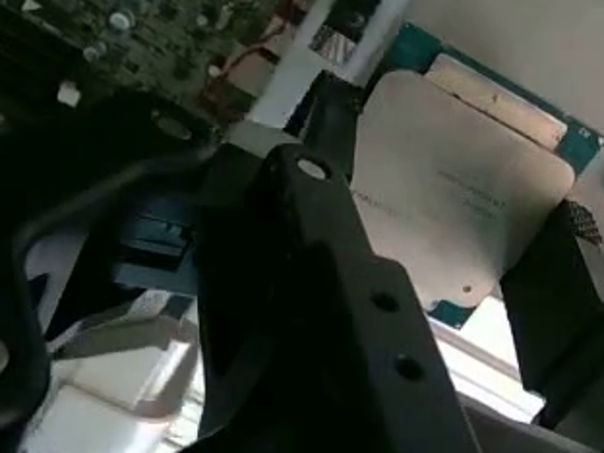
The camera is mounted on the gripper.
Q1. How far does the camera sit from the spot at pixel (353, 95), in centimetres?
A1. 14.3 centimetres

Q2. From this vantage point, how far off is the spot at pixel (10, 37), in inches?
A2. 13.6 inches

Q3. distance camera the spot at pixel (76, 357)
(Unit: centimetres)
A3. 23.8 centimetres

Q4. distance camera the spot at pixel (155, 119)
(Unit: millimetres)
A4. 111 millimetres

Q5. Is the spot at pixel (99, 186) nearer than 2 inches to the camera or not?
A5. no

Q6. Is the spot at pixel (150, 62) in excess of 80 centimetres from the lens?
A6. no

